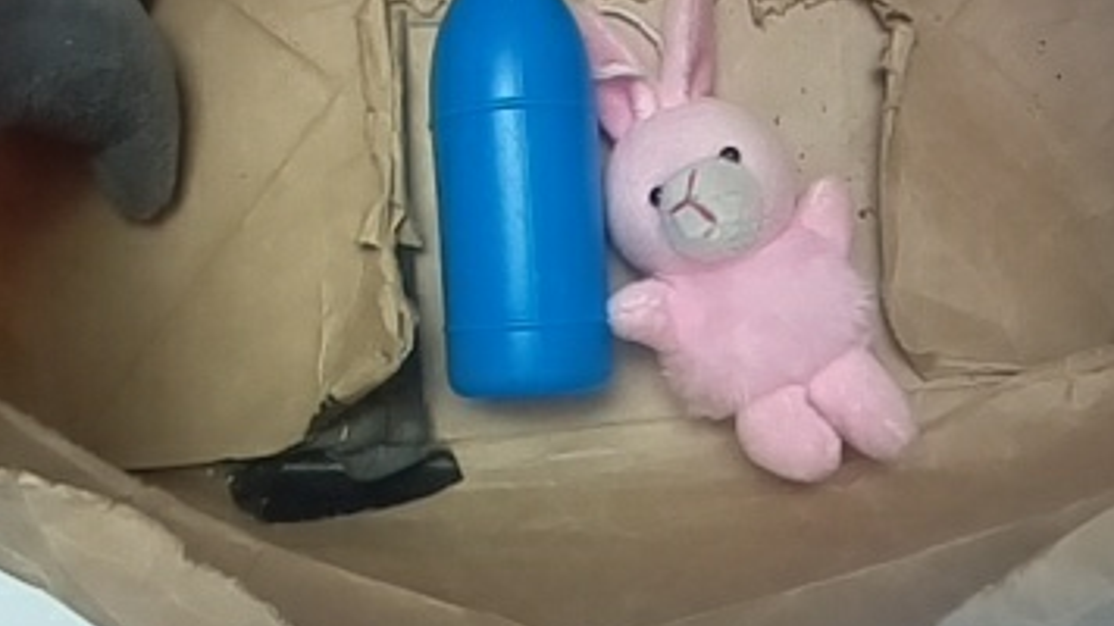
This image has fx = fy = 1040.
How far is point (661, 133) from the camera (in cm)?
20.7
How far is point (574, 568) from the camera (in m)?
0.205
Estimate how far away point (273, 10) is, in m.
0.231
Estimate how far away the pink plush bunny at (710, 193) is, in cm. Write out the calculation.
True span: about 9.8 cm
Opposite edges: (663, 29), (793, 477)
Span in pixels = sqrt((793 - 663)^2 + (477 - 29)^2) = 466 px
Depth = focal length * true span / span in pixels = 1040 * 9.8 / 466 = 21.9 cm
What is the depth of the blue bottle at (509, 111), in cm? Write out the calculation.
True span: about 3.2 cm
Opposite edges: (432, 116), (591, 106)
Span in pixels = sqrt((591 - 432)^2 + (116 - 106)^2) = 159 px
Depth = focal length * true span / span in pixels = 1040 * 3.2 / 159 = 20.9 cm
